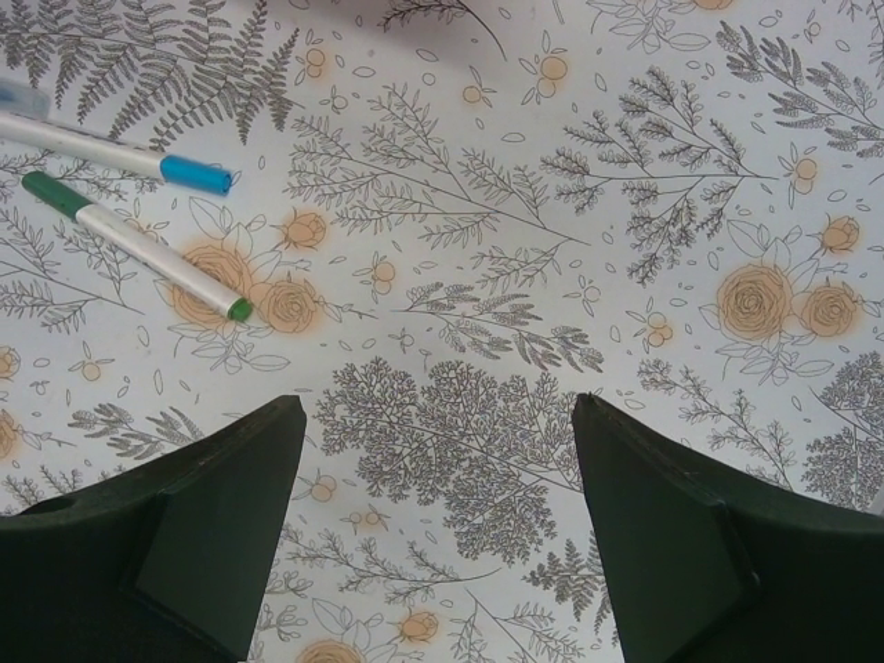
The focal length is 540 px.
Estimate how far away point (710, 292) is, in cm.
27.9
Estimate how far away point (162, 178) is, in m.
0.263
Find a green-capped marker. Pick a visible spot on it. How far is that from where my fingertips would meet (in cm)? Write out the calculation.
Where the fingertips would meet: pixel (437, 407), depth ≈ 14.9 cm
Green-capped marker: pixel (57, 194), depth ≈ 25.9 cm
Ahead = object depth − fingertip depth = 25.9 − 14.9 = 11.0 cm
Right of the fingertips ≈ -18.5 cm
Down from the fingertips ≈ -8.8 cm
Distance = √(ahead² + right² + down²) = √(11.0² + (-18.5)² + (-8.8)²) = 23.3 cm
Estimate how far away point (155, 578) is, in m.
0.075
